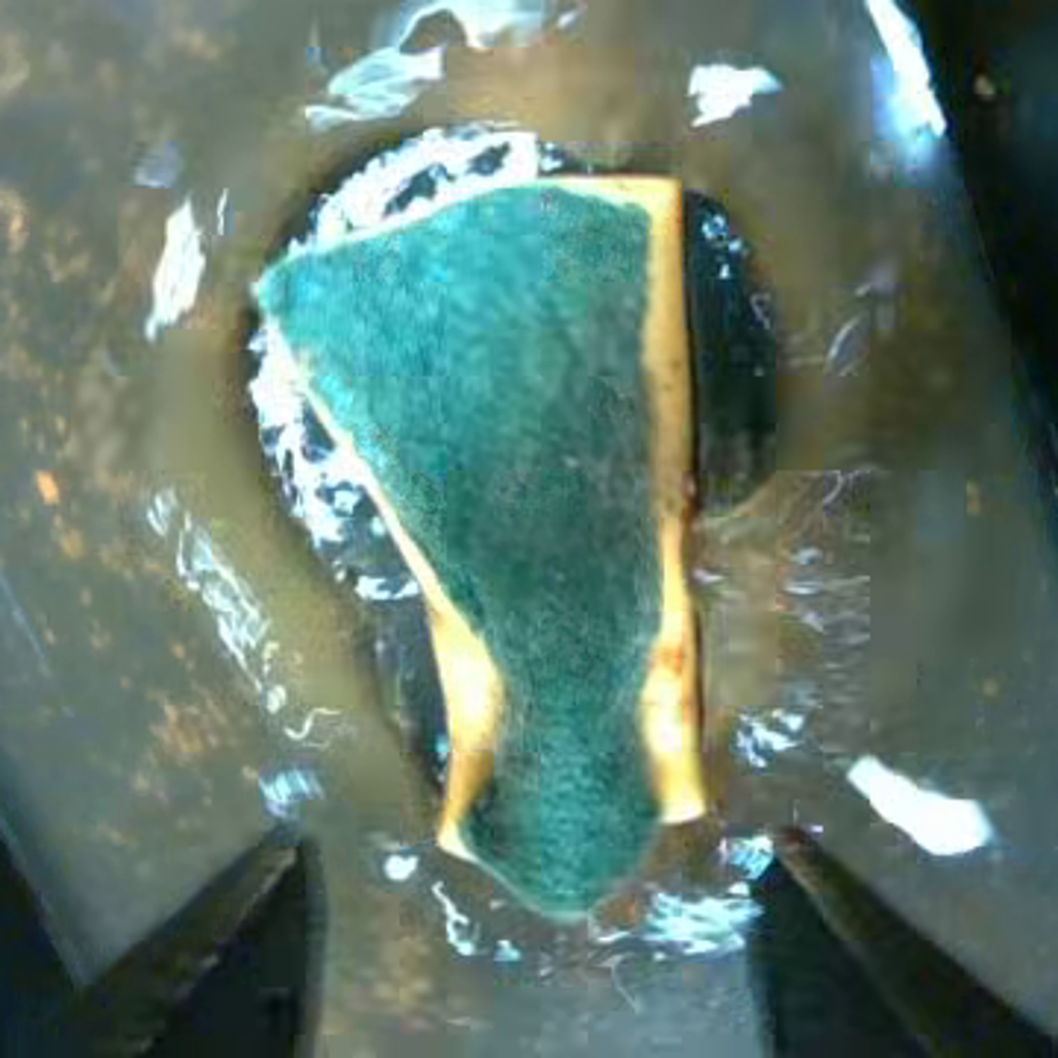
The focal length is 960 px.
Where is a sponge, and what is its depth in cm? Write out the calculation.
Pixel: (477, 324)
Endpoints: (455, 205), (654, 820)
Span in pixels = √((654 - 455)² + (820 - 205)²) = 646 px
Real span ≈ 8.0 cm
Depth = focal length · real span / span in pixels = 960 · 8.0 / 646 = 11.9 cm
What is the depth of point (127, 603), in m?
0.152
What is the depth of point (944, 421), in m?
0.130
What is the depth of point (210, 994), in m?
0.066
